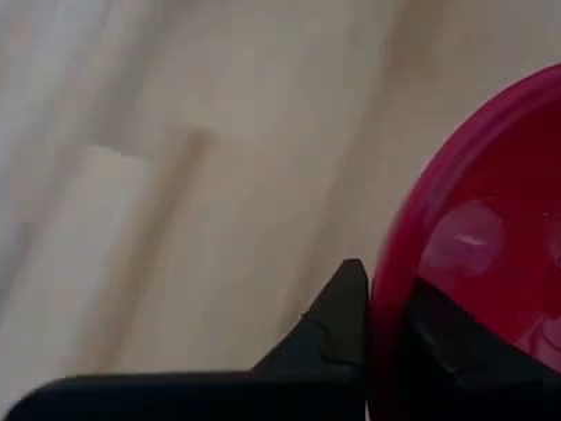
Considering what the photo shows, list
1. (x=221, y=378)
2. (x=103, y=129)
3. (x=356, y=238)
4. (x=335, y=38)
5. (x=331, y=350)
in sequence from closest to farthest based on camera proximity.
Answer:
(x=221, y=378), (x=331, y=350), (x=356, y=238), (x=335, y=38), (x=103, y=129)

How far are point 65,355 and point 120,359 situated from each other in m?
0.028

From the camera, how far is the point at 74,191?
9.76 inches

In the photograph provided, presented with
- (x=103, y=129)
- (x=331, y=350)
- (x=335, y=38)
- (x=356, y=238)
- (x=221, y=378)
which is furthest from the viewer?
(x=103, y=129)

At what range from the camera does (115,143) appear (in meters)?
0.248

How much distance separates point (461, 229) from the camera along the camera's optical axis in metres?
0.116

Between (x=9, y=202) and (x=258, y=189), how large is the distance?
13.5cm

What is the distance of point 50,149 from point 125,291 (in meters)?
0.090

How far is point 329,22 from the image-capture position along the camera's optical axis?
0.768 ft

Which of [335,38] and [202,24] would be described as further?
[202,24]

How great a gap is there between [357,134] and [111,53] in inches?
5.75

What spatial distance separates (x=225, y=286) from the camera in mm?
216

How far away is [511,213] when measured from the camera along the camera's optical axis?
117 mm

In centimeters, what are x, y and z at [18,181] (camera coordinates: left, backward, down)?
(13.6, -25.8, -1.5)

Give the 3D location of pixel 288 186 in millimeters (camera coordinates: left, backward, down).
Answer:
(-4, -220, -11)

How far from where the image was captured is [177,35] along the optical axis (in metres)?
0.255

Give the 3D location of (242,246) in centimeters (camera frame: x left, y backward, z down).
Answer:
(1.7, -21.9, 1.7)

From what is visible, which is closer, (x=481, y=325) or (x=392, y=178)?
(x=481, y=325)

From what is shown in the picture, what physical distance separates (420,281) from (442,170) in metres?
0.024

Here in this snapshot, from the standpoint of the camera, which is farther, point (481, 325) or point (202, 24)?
point (202, 24)

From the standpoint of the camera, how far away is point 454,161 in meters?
0.087

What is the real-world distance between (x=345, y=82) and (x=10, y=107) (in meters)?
0.186

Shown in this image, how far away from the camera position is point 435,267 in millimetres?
116
